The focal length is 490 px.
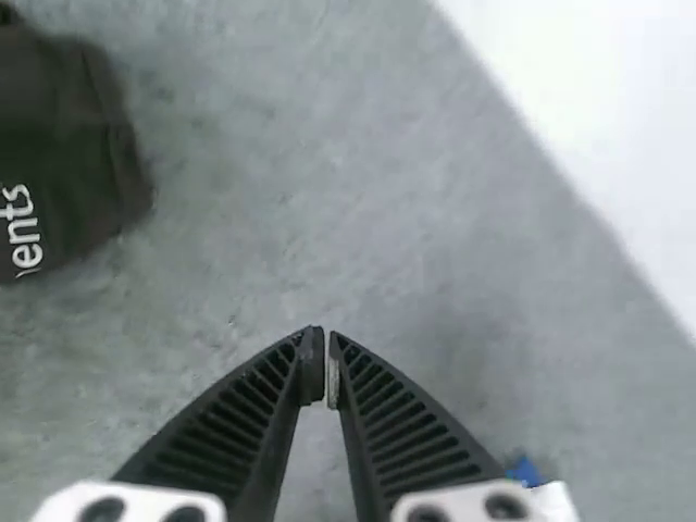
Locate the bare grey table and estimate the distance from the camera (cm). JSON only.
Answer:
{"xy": [358, 216], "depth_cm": 34.8}

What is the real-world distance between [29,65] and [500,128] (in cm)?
32.8

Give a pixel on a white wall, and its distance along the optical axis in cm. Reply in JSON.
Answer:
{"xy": [609, 129], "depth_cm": 38.3}

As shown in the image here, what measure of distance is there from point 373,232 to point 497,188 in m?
0.116

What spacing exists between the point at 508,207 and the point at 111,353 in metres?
0.302

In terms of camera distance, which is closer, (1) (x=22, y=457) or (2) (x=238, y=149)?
(1) (x=22, y=457)

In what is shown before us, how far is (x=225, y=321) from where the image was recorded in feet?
1.010

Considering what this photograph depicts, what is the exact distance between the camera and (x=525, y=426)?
37.6cm

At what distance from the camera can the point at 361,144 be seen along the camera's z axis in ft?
1.171

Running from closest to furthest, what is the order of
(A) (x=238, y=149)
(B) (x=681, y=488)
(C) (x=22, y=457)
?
(C) (x=22, y=457) → (A) (x=238, y=149) → (B) (x=681, y=488)

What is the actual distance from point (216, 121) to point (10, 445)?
22.1 cm

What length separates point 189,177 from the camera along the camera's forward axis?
31.1 centimetres

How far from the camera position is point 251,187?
1.063 feet

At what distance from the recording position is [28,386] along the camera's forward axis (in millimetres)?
268

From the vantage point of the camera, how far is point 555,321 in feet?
1.304

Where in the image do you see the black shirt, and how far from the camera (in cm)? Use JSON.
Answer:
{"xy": [54, 184], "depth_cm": 27.6}

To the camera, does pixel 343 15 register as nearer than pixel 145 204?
No

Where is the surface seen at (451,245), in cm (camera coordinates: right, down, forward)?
(7.1, -1.3, 37.2)

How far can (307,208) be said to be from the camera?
1.102ft

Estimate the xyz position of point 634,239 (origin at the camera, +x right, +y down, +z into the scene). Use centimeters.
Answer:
(24.1, -1.9, 43.0)
